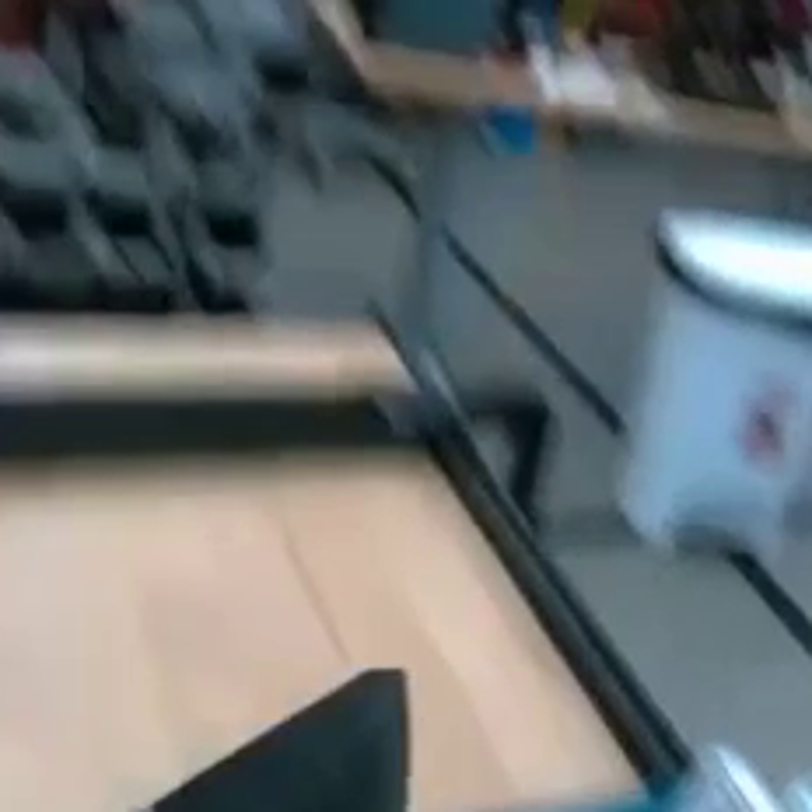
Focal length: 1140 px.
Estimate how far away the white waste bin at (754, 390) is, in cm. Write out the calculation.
True span ≈ 68.5 cm
Edges: (734, 549), (780, 223)
Span in the image = √((780 − 734)² + (549 − 223)²) = 329 px
Depth = focal length × true span / span in the image = 1140 × 68.5 / 329 = 237.4 cm
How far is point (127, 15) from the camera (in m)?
2.024
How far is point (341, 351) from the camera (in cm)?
84.8
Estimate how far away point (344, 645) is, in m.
0.586
